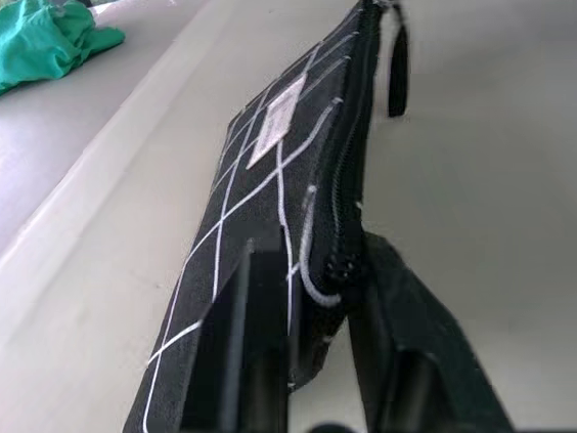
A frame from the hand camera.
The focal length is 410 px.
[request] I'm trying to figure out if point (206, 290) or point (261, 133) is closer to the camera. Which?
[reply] point (206, 290)
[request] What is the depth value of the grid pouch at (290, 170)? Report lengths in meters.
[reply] 0.129 meters
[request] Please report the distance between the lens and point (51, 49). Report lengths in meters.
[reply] 0.405 meters
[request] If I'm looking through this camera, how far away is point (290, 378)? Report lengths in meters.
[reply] 0.078 meters
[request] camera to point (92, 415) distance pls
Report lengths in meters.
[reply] 0.142 meters
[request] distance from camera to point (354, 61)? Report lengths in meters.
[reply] 0.136 meters
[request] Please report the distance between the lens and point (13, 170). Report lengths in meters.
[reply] 0.289 meters
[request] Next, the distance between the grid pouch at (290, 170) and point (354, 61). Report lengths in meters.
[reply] 0.044 meters
